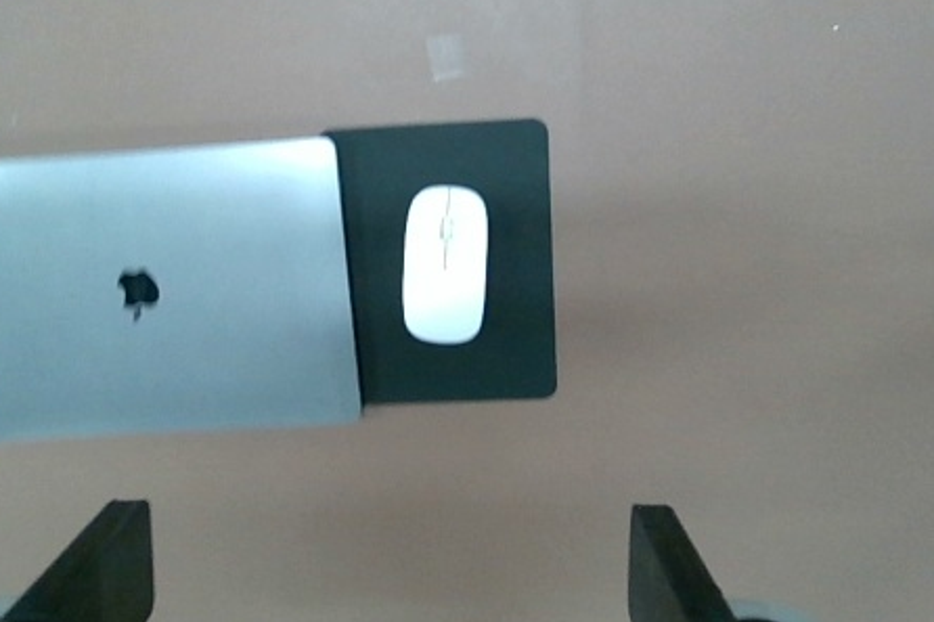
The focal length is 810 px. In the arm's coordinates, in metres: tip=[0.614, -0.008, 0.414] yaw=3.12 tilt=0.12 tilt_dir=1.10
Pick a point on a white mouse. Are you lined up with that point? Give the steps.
White mouse: at (449, 216)
Where the gripper would land: (462, 186)
Gap right in the picture: about -0.010 m
Gap up in the picture: about -0.021 m
Picture right, in the arm's axes = (cos(yaw), sin(yaw)) = (cos(3.12), sin(3.12)) = (-1.000, 0.022)
Picture up, in the arm's axes = (-sin(yaw), cos(yaw)) = (-0.022, -1.000)
Move = gap right * picture right + gap up * picture up = -0.010 * (-1.000, 0.022) + (-0.021) * (-0.022, -1.000) = (0.010, 0.021) m
Target = tip + move = (0.614, -0.008) + (0.010, 0.021) = (0.624, 0.013) m
Length of the move = sqrt(0.010^2 + 0.021^2) = 0.023 m
Lined up (within 0.02 m)? 0.023 >= 0.02, so no
